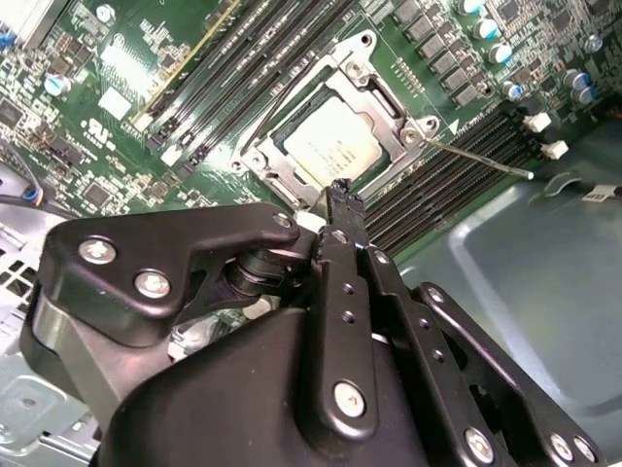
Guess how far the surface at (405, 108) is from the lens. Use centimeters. Roughly 19.9 cm.
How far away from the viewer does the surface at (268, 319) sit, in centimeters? Roughly 8.3 cm.
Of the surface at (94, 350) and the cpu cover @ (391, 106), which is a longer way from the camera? The cpu cover @ (391, 106).
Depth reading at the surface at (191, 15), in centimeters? Roughly 18.0 cm.
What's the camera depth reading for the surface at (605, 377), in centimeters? Roughly 13.6 cm.
